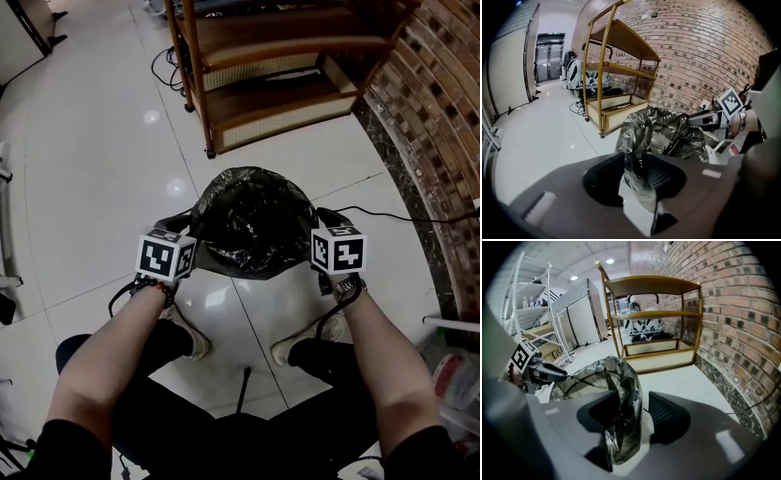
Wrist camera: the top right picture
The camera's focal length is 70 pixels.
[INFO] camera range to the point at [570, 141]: 36.9cm
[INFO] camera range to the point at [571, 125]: 48.1cm
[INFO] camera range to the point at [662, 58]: 62.0cm
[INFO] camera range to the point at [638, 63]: 81.1cm
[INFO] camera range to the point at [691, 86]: 56.8cm
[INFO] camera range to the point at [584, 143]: 39.2cm
